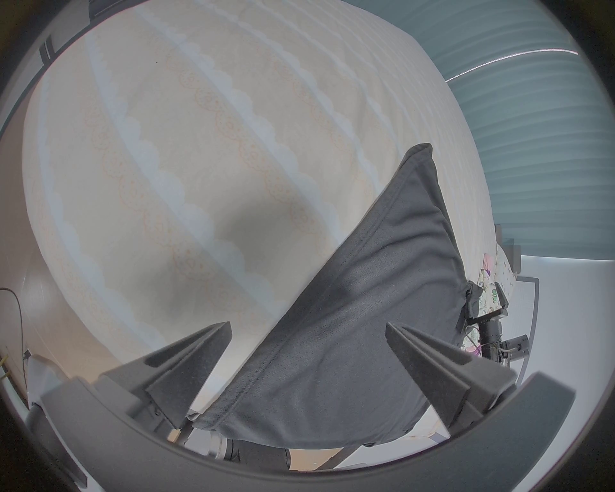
Input: Where along the depth axis is the spot at (399, 197), counting from the camera (mm)? A rough figure will do.
Output: 164 mm
Input: Which has more distance from the camera: the spot at (411, 172) or the spot at (344, 355)?
Output: The spot at (411, 172)
Input: I want to know how far the spot at (285, 355) is from the camera. (Unit: mm) A rough figure will do.
Output: 113 mm
Input: How far is the spot at (255, 385) from me, looking through this camera (mm)? A rough figure will do.
Output: 102 mm
Input: Could you estimate how far the spot at (206, 277) is from the camera (mm)? A rough figure will do.
Output: 93 mm
Input: Estimate the distance from the camera to the spot at (358, 359). (Unit: mm) A rough figure will do.
Output: 148 mm
